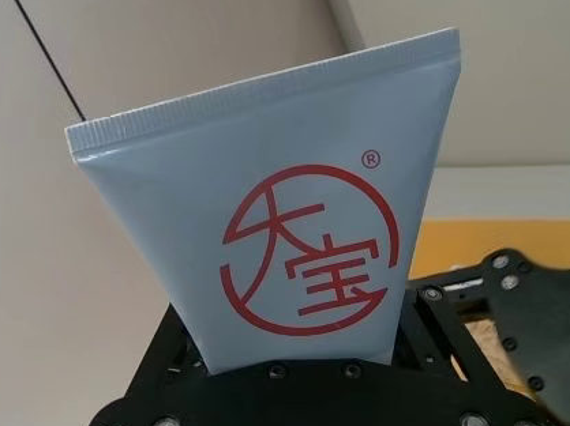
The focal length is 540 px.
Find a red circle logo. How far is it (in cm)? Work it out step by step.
Location: (310, 287)
Edge pixels: (235, 250), (398, 250)
Apparent span = 398 - 235 = 163 px
True span ~ 3.3 cm
Depth = focal length * true span / apparent span = 540 * 3.3 / 163 = 10.9 cm
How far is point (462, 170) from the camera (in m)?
0.837
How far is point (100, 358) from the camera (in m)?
0.541
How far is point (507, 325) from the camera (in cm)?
17.1
